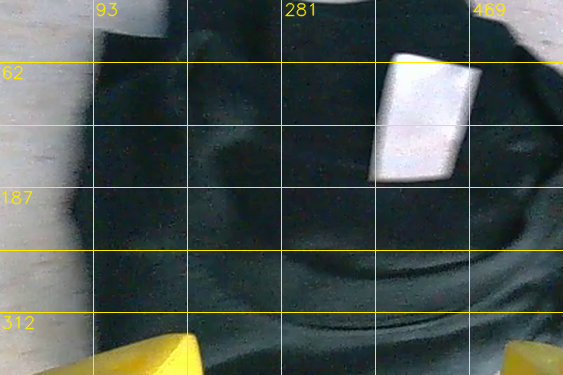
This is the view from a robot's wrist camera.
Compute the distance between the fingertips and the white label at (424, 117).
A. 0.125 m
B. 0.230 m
A.
